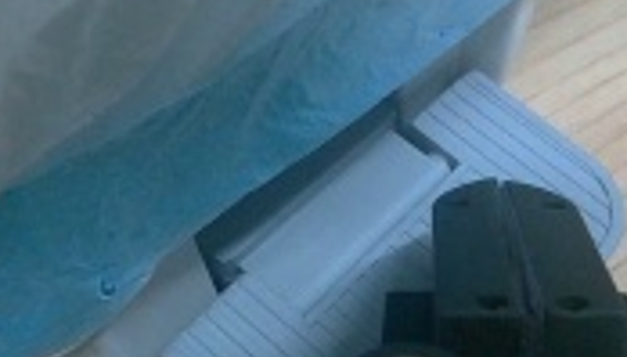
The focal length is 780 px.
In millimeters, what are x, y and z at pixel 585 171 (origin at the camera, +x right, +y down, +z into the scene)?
(44, -1, 122)

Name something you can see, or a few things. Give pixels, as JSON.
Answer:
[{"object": "grey ribbed bin pedal", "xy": [383, 283]}]

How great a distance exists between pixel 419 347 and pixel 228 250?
5.0cm

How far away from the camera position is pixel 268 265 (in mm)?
116

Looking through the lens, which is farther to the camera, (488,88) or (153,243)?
(488,88)

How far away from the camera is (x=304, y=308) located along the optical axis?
0.11m

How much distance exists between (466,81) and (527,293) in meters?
0.06

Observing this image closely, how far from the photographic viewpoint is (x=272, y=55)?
0.08 m

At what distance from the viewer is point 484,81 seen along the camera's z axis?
13.1 cm

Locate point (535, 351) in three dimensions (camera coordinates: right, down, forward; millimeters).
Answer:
(21, 17, 72)

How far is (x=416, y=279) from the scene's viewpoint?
114 mm

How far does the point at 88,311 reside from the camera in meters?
0.08

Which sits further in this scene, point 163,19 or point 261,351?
point 261,351

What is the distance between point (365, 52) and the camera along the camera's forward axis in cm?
9.0

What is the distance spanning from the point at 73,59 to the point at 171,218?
0.03 m

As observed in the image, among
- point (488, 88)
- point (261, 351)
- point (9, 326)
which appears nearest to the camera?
point (9, 326)

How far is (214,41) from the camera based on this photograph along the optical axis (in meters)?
0.06
